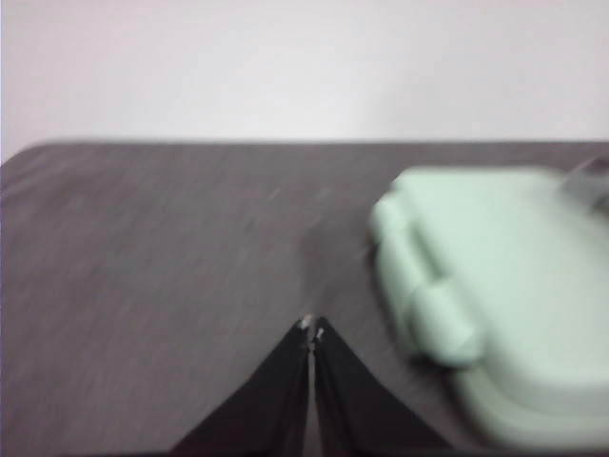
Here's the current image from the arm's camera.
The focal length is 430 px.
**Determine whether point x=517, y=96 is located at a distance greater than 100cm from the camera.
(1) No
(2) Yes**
1

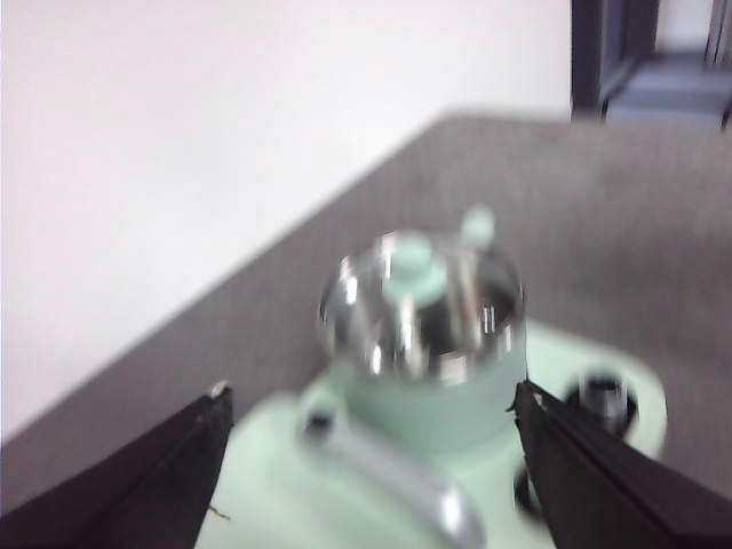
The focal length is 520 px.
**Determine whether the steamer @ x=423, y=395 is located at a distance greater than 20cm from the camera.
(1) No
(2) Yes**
2

